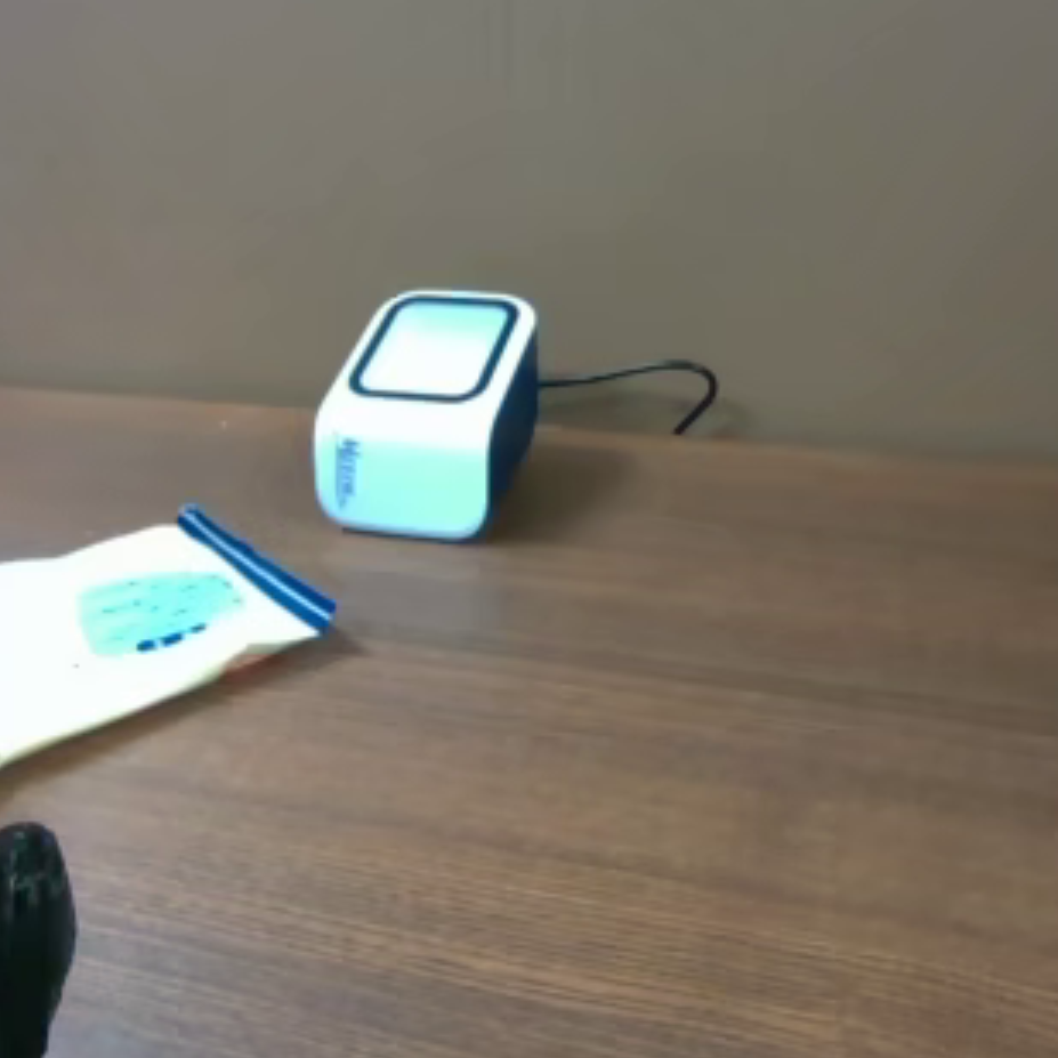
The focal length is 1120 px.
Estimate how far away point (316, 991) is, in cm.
30.1
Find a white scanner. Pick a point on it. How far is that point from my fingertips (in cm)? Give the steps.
Where the fingertips would meet: at (603, 879), depth ≈ 9.5 cm
White scanner: at (429, 409), depth ≈ 52.0 cm
Ahead = object depth - fingertip depth = 52.0 - 9.5 = 42.5 cm
Right of the fingertips ≈ -8.2 cm
Down from the fingertips ≈ -6.4 cm
Straight-line distance = √(ahead² + right² + down²) = √(42.5² + (-8.2)² + (-6.4)²) = 43.8 cm
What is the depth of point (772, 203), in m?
0.58
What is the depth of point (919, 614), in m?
0.47
